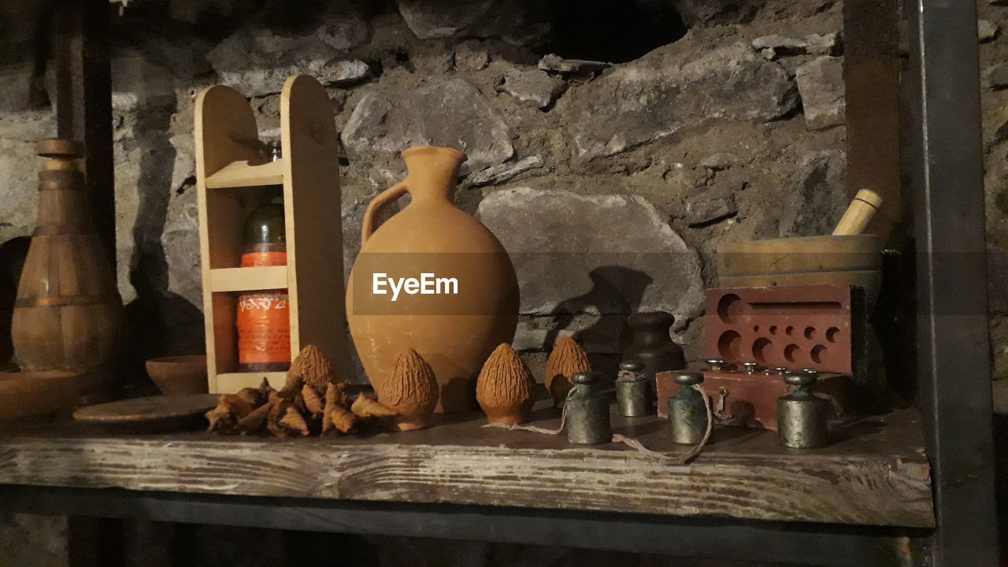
1. Determine whether the wooden barrel-shaped vessel @ (65, 279) is narrower than 20 cm.
A: No
B: Yes
B: Yes
2. Determine whether the terracotta jug is narrower than 10 cm.
A: Yes
B: No
B: No
3. Tell me how long the wooden barrel-shaped vessel @ (65, 279) is, end to end.
A: 19.4 cm
B: 30.1 cm
C: 12.6 cm
D: 8.1 cm
B: 30.1 cm
4. How long is the rough stone block @ (594, 252) in actual size?
A: 10.9 cm
B: 19.1 cm
C: 6.2 cm
D: 33.6 cm
D: 33.6 cm
5. please estimate depth for the rough stone block @ (594, 252)
A: 231.3 cm
B: 131.7 cm
B: 131.7 cm
6. What size is the green glass bottle along its longest edge?
A: 29.5 cm
B: 47.9 cm
A: 29.5 cm
7. Depth of the wooden barrel-shaped vessel @ (65, 279) from the viewer?
A: 119.9 cm
B: 24.8 cm
C: 70.9 cm
D: 41.9 cm
A: 119.9 cm
8. How far is the rough stone block @ (594, 252) away from the terracotta jug @ (439, 296)?
A: 25.3 cm
B: 35.5 cm
C: 70.4 cm
D: 50.0 cm
B: 35.5 cm
